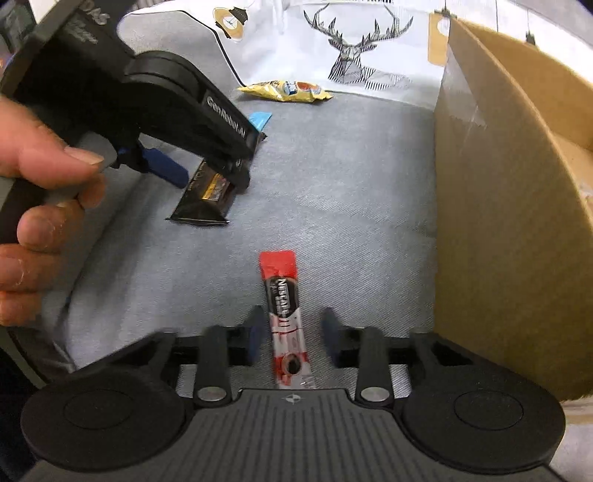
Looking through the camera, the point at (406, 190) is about 21.8 cm away.
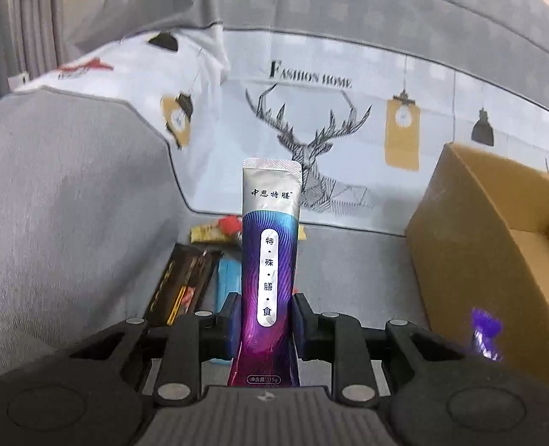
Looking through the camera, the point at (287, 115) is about 44.4 cm away.
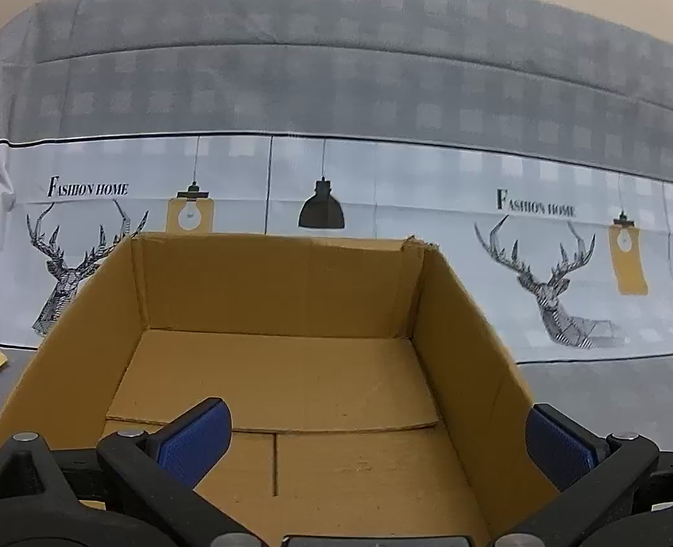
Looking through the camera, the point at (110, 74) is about 57.3 cm away.
